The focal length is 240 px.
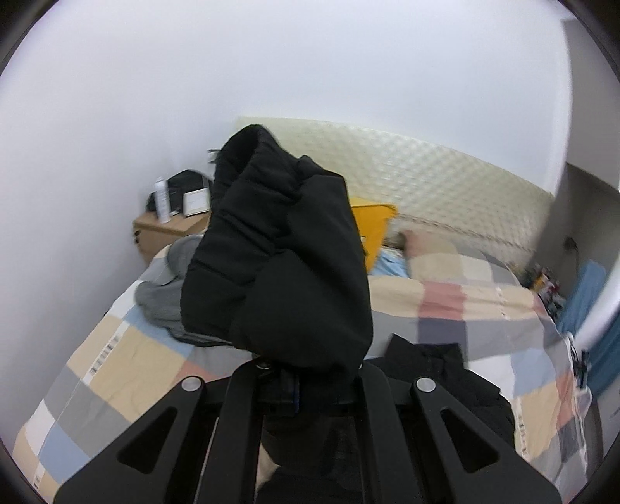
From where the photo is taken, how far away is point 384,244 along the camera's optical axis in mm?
1087

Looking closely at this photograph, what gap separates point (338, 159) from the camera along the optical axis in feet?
3.156

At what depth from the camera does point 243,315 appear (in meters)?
0.074

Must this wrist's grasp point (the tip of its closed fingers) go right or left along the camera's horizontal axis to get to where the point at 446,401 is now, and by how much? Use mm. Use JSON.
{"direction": "right", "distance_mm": 42}

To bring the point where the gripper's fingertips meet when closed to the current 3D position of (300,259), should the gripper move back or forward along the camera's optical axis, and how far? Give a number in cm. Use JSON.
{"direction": "back", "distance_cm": 4.8}

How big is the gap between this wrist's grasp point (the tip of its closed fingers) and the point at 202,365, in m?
0.488

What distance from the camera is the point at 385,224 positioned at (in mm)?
915

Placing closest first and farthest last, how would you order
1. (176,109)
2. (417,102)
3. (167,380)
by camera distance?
(167,380) → (417,102) → (176,109)

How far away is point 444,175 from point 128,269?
5.353ft

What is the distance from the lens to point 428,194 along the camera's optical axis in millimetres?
942

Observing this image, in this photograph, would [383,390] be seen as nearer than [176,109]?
Yes

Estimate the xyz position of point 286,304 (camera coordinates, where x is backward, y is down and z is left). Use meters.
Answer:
(-0.075, 0.016, 0.007)

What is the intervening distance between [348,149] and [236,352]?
0.870 m

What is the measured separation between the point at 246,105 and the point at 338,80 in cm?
46.3

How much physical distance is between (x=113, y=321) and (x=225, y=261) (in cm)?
72.1

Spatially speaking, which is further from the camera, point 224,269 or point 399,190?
point 399,190

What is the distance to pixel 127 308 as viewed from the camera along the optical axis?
0.561 m

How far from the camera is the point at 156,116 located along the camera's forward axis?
3.091 feet

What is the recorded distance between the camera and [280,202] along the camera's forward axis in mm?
85

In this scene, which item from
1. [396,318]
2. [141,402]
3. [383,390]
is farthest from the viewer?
[396,318]

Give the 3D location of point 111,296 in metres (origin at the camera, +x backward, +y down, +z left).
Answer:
(-0.909, 0.212, 1.008)

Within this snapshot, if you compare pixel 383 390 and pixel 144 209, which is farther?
pixel 144 209

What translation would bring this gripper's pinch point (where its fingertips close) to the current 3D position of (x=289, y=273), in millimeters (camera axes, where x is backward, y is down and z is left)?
(51, -29, 6)

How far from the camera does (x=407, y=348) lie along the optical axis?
529 mm

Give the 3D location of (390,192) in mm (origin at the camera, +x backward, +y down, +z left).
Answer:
(-979, -279, -367)

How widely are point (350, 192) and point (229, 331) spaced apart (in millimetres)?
1009

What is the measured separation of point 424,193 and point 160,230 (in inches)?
48.11
